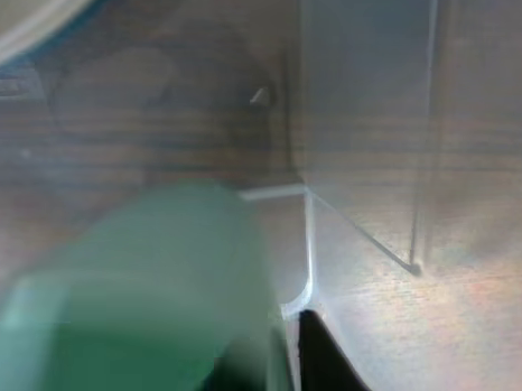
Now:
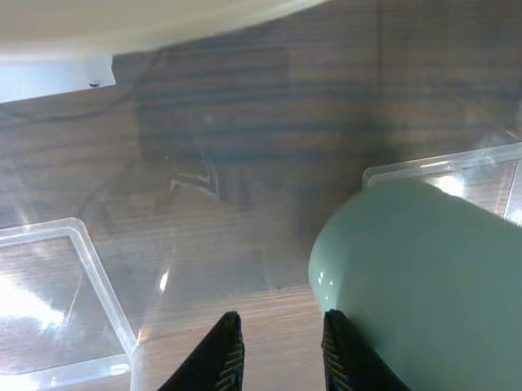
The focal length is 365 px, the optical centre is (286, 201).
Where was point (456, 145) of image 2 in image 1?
[246, 182]
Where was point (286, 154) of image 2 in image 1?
[103, 183]
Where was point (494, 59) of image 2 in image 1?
[262, 119]
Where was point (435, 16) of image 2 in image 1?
[206, 88]
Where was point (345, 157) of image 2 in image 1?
[153, 188]
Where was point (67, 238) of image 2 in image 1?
out of view
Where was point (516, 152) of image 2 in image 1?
[302, 191]
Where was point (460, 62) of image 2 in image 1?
[234, 120]
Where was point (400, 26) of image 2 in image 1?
[180, 94]
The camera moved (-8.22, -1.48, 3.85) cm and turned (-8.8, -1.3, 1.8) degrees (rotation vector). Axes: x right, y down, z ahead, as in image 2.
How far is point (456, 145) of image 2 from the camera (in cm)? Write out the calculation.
Same point in image 1: (246, 182)
Lens distortion: small
Corrected for the turn = (246, 182) rotated by (8.8, 1.3, -1.8) degrees = (252, 126)
Disparity in x = 252 − 456 = -204 px
Pixels from centre = 252 − 286 = -34 px
Depth = (focal length × move right − pixels from centre × move ahead) / disparity = (365 × (-8.22) − (-34) × 3.85) / (-204) = (-3000.3 − (-130.9)) / (-204) = -2869.4 / (-204) = 14.1 cm
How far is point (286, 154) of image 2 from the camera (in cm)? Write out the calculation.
Same point in image 1: (103, 183)
Lens distortion: small
Corrected for the turn = (103, 183) rotated by (8.8, 1.3, -1.8) degrees = (109, 132)
Disparity in x = 109 − 286 = -177 px
Pixels from centre = 109 − 286 = -177 px
Depth = (focal length × move right − pixels from centre × move ahead) / disparity = (365 × (-8.22) − (-177) × 3.85) / (-177) = (-3000.3 − (-681.45)) / (-177) = -2318.85 / (-177) = 13.1 cm
